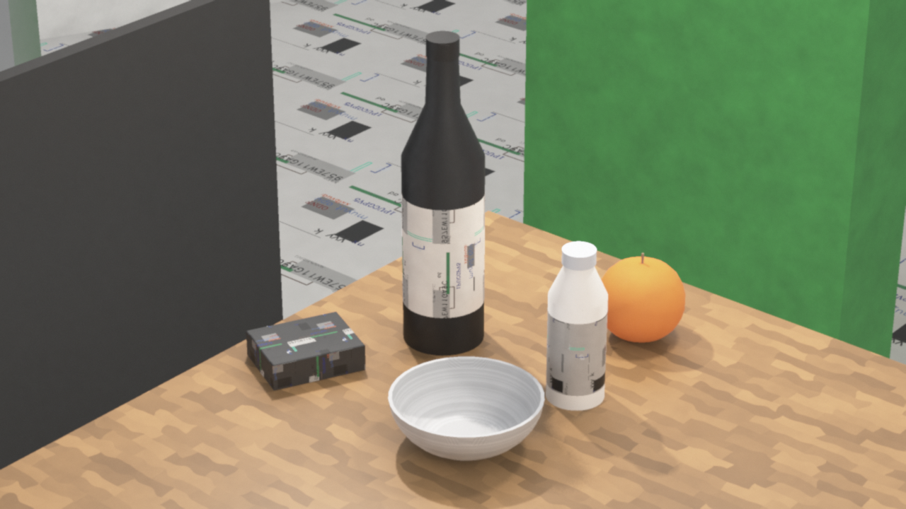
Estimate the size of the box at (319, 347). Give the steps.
True size ≈ 9.9 cm
Endpoints: (253, 362), (359, 339)
Size in the image = sqrt((359 - 253)^2 + (362 - 339)^2) = 108 px
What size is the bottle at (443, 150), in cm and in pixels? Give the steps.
True size ≈ 30.6 cm
Endpoints: (443, 31), (443, 355)
Size in the image = 355 - 31 = 324 px
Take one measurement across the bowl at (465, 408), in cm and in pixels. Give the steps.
True size ≈ 13.0 cm
Endpoints: (391, 408), (541, 408)
Size in the image = 541 - 391 = 150 px
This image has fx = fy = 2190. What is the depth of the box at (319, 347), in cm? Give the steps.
Distance = focal length * true size / size in the image = 2190 * 9.9 / 108 = 200.8 cm
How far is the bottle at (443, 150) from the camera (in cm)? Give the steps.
Distance = focal length * true size / size in the image = 2190 * 30.6 / 324 = 206.8 cm
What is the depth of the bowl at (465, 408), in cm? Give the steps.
Distance = focal length * true size / size in the image = 2190 * 13.0 / 150 = 189.8 cm
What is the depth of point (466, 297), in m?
2.004
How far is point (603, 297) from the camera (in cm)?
190.3
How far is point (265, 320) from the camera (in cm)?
258.1
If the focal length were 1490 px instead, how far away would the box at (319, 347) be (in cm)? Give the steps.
Distance = focal length * true size / size in the image = 1490 * 9.9 / 108 = 136.6 cm
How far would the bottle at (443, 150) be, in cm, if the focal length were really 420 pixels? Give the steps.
Distance = focal length * true size / size in the image = 420 * 30.6 / 324 = 39.7 cm
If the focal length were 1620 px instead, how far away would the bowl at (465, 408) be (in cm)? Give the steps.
Distance = focal length * true size / size in the image = 1620 * 13.0 / 150 = 140.4 cm
